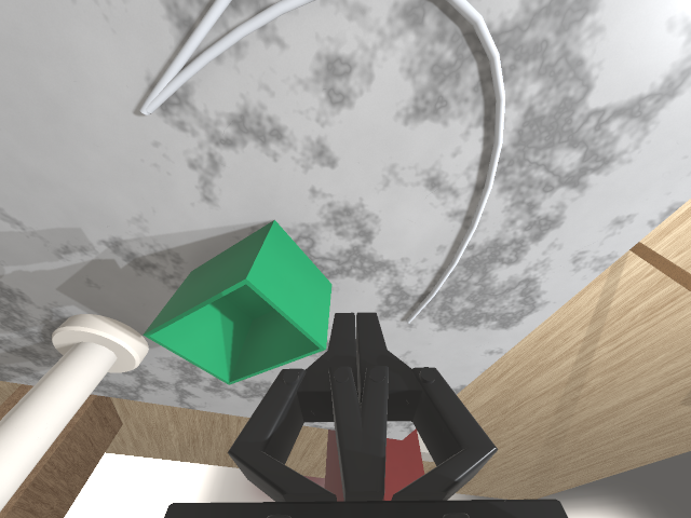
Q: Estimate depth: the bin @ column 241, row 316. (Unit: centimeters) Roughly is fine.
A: 28
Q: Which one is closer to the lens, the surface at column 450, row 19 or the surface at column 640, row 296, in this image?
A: surface at column 450, row 19
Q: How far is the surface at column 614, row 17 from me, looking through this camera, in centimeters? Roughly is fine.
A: 14
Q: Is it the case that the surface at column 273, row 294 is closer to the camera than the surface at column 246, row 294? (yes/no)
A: yes
